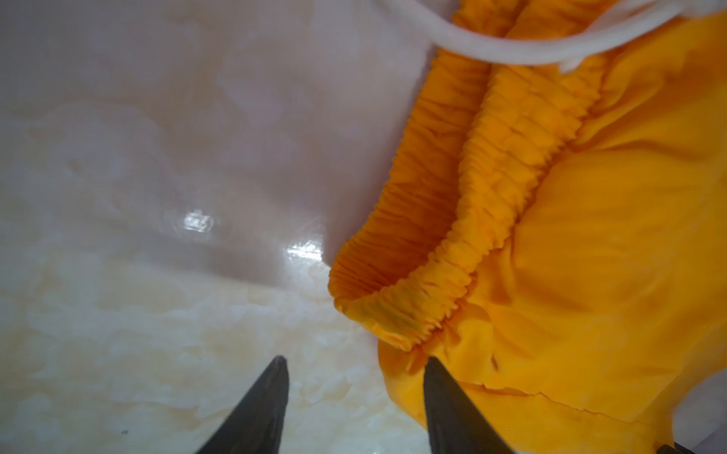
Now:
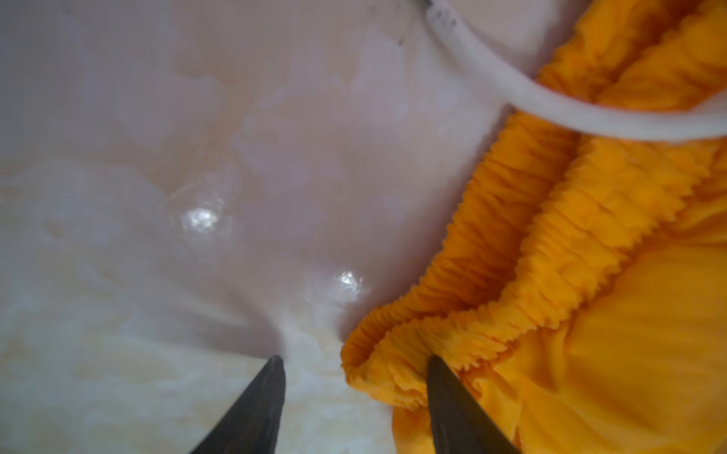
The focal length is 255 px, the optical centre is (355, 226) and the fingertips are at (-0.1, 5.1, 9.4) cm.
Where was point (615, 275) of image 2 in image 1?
[535, 189]
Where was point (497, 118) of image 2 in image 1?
[425, 63]
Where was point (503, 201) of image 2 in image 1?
[437, 133]
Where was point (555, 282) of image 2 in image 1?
[491, 197]
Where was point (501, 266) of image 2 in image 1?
[443, 190]
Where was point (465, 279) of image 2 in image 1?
[413, 203]
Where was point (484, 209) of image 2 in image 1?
[421, 140]
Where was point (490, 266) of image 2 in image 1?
[434, 191]
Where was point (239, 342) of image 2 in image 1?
[238, 270]
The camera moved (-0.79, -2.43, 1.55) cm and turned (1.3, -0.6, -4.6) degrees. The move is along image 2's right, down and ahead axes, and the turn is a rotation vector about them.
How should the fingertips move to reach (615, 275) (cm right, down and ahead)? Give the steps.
Same point in image 1: (535, 189)
Lens distortion: small, but non-square pixels can throw off triangulation
Estimated depth ≈ 7.7 cm
Right of the camera = (x - centre x) × depth / focal length = (615 - 355) × 7.7 / 255 = 7.9 cm
Down from the camera = (y - centre y) × depth / focal length = (275 - 226) × 7.7 / 255 = 1.5 cm
From the fingertips = (right, down, depth) - fingertips = (7.9, 1.5, 7.7) - (-0.1, 5.1, 9.4) = (8.0, -3.6, -1.7) cm
Between the fingers? no
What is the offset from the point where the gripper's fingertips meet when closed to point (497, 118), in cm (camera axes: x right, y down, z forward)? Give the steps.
Same point in image 1: (425, 63)
Lens distortion: small, but non-square pixels can throw off triangulation
Estimated depth ≈ 7.5 cm
Right of the camera ≈ 4.2 cm
Down from the camera ≈ -3.0 cm
From the fingertips = (right, down, depth) - fingertips = (4.2, -3.0, 7.5) - (-0.1, 5.1, 9.4) = (4.3, -8.1, -1.9) cm
Between the fingers? no
